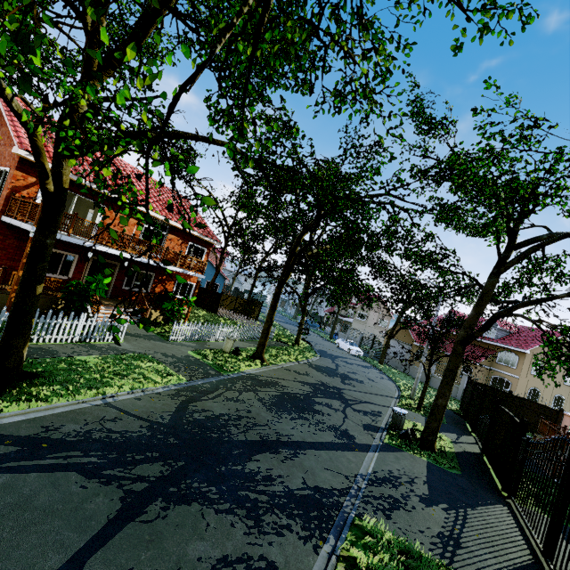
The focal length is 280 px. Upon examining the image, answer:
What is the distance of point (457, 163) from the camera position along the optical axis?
10.7 m

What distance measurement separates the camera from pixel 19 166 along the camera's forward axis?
1259 centimetres

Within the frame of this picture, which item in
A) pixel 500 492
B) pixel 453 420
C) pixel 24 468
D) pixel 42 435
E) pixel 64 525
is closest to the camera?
pixel 64 525

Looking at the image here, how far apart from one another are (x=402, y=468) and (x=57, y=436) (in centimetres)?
997

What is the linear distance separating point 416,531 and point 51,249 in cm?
1150

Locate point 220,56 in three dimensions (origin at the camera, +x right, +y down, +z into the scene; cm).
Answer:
(-167, -591, 738)

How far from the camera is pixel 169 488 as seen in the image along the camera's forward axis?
18.8 ft

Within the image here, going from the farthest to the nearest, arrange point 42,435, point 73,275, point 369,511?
point 73,275, point 369,511, point 42,435

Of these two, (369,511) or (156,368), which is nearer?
(369,511)

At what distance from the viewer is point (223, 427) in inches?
341

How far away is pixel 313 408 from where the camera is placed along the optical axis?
12.7 meters

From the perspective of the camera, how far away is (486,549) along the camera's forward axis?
22.1 feet

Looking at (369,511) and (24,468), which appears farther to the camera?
(369,511)

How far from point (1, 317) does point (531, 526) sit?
16991 mm

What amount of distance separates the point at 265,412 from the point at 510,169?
1177 cm

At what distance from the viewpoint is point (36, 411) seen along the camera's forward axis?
6.80 meters

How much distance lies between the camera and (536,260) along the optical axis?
1370 centimetres

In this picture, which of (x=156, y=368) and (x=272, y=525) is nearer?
(x=272, y=525)

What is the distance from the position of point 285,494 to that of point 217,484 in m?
1.61

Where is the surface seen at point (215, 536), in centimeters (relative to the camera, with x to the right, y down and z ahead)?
(-121, 443, 502)

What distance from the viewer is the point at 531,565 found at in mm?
6684

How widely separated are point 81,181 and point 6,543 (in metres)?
5.28

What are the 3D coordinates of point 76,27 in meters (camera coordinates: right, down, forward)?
(-11.41, -14.09, 15.57)
